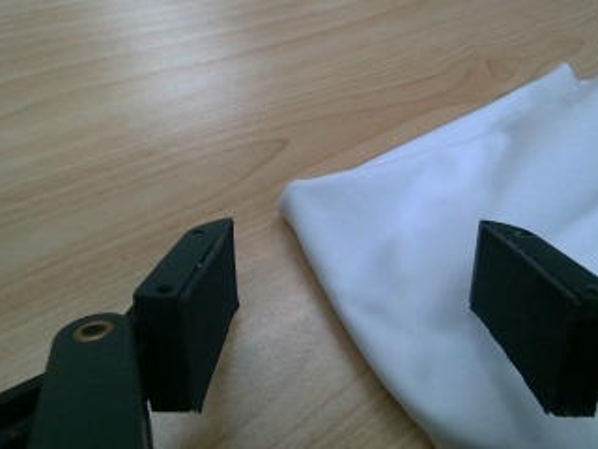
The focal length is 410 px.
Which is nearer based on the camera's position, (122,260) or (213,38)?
(122,260)

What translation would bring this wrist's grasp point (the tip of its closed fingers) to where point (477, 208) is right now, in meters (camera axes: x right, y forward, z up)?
(0.035, 0.000, 0.012)

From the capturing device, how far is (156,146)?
13.9 centimetres

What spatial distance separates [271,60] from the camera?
16.5 centimetres

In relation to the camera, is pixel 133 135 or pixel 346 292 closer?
pixel 346 292

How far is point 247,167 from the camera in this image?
13.7 centimetres

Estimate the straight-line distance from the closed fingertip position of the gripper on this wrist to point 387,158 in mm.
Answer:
45

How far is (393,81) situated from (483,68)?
4.4 cm

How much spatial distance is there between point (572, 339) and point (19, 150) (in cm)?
15.7

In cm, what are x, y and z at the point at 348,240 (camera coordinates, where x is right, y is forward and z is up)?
(1.3, 10.2, -0.4)

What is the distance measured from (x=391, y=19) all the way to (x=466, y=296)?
145 millimetres

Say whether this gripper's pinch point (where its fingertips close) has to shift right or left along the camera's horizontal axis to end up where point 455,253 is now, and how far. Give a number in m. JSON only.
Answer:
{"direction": "right", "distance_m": 0.024}

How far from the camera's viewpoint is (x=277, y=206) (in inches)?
5.09

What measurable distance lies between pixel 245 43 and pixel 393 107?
67 mm

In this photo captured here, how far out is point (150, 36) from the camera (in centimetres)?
16.8

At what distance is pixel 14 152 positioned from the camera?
13.4 centimetres

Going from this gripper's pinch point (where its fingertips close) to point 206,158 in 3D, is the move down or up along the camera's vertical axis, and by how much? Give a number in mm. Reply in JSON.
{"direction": "up", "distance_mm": 30}

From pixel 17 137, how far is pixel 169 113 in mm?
48

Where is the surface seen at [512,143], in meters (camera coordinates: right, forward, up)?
(0.074, 0.136, 0.028)

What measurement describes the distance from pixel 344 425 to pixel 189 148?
0.098 meters

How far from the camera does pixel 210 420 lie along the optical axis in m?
0.098

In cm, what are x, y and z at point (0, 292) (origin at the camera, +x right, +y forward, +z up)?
(-7.8, 11.0, -1.8)

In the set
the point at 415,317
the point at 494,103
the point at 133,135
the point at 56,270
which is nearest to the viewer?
the point at 415,317

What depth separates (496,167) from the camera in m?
0.127

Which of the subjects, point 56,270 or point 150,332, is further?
point 56,270

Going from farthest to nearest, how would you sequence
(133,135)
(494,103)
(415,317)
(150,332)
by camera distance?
(494,103), (133,135), (415,317), (150,332)

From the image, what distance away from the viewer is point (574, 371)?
6.4 cm
